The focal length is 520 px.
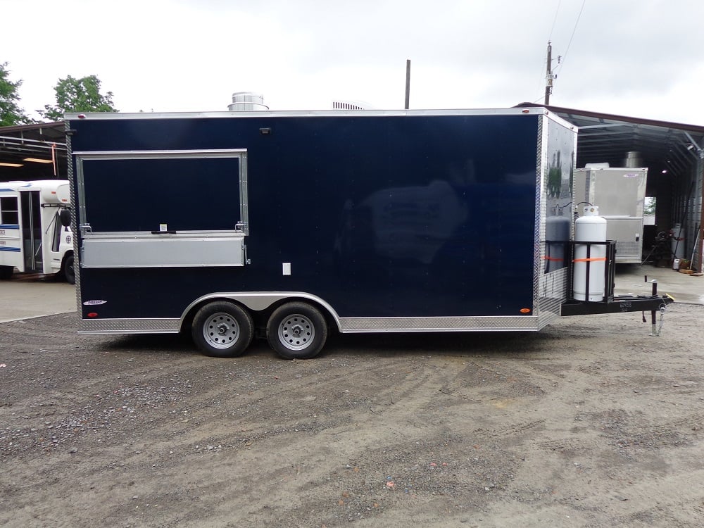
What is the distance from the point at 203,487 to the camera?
347 centimetres

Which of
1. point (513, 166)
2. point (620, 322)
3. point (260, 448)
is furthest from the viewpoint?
point (620, 322)

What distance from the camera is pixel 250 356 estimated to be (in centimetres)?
656

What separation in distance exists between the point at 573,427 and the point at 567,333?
3734mm

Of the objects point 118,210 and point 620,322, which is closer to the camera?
point 118,210

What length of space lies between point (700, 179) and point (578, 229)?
11851 mm

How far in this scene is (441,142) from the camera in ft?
20.0

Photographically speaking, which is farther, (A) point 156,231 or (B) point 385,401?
(A) point 156,231

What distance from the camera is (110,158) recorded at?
241 inches

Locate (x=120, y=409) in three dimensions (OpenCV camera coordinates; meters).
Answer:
(-2.16, 1.36, 4.83)

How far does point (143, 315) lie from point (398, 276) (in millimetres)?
3147

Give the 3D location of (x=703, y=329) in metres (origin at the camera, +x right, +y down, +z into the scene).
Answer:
(5.42, 1.01, 7.98)

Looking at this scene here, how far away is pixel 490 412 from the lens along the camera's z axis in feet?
15.4

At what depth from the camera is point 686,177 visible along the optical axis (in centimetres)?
1819

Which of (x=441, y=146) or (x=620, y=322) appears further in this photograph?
(x=620, y=322)

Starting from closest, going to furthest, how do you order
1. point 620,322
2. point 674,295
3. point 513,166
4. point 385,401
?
1. point 385,401
2. point 513,166
3. point 620,322
4. point 674,295

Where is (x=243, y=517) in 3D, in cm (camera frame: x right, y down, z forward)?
(-65, 153, 314)

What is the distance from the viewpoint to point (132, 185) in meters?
6.16

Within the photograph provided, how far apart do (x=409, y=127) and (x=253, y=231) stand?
2232mm

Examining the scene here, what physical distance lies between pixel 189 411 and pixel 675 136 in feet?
53.2

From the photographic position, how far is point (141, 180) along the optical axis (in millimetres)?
6156

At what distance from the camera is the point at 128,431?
14.3 feet

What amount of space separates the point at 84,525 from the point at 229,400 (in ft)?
6.67
